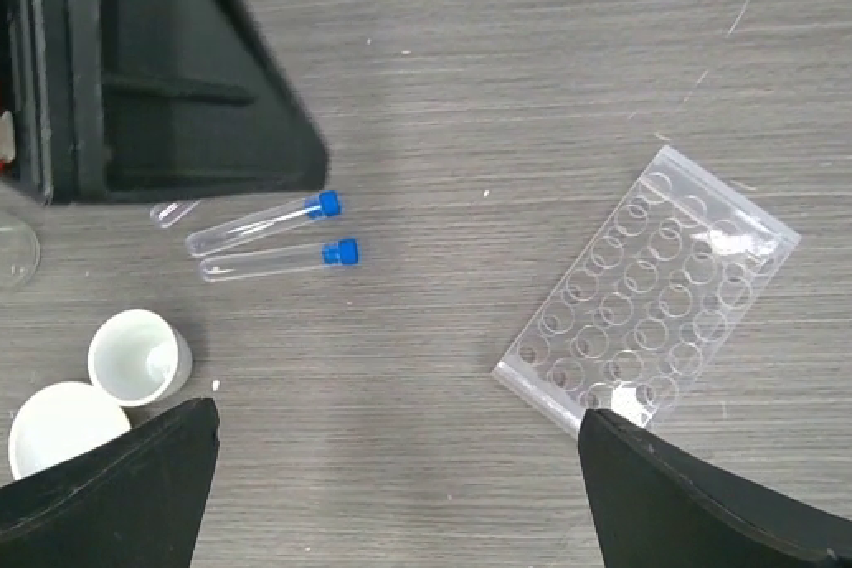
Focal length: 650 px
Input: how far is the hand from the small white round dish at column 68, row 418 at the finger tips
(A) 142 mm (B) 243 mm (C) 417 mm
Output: (B) 243 mm
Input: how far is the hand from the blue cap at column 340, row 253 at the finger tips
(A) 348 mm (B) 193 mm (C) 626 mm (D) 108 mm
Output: (B) 193 mm
